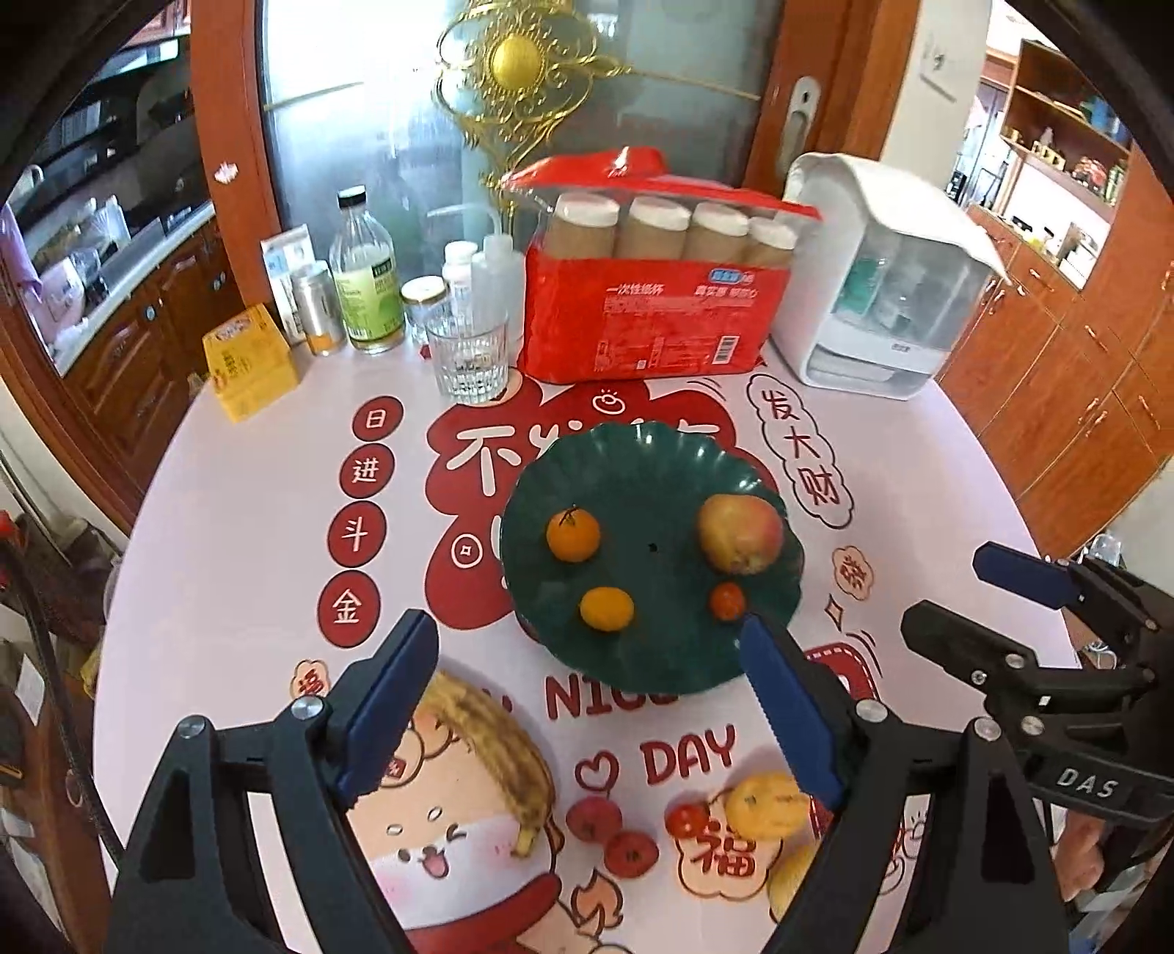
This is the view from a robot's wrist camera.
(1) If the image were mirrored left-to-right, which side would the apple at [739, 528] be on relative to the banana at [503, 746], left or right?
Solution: left
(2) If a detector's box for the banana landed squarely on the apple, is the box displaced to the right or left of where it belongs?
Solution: right
